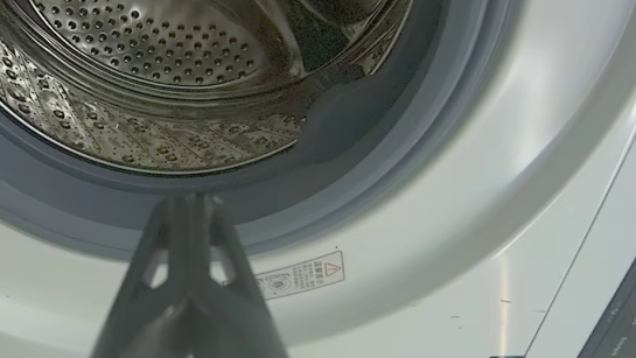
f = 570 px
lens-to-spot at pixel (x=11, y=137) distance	36 cm
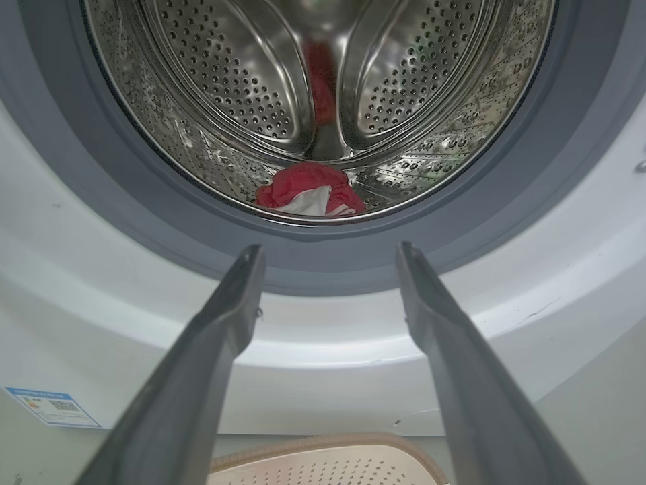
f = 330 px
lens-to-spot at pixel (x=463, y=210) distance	25 cm
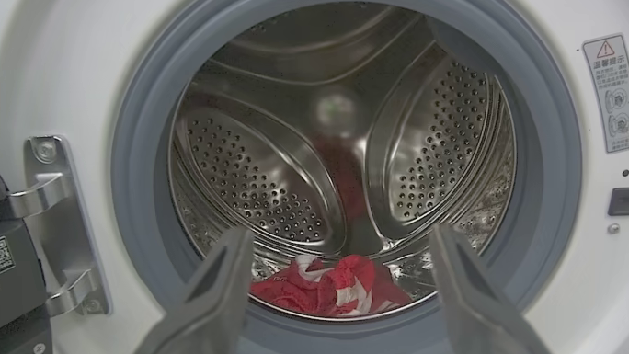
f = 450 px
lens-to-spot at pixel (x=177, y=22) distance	30 cm
